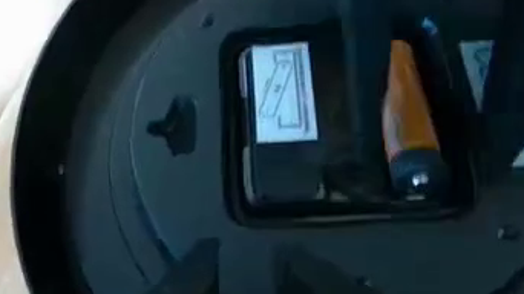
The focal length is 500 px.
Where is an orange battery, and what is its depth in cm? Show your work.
Position in the image: (408, 107)
Opposite edges: (383, 127), (431, 118)
Apparent size = sqrt((431 - 383)^2 + (127 - 118)^2) = 49 px
Real size: about 1.3 cm
Depth = focal length * real size / apparent size = 500 * 1.3 / 49 = 13.3 cm
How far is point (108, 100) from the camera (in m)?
0.183
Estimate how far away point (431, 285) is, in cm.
12.8
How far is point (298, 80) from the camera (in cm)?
15.6
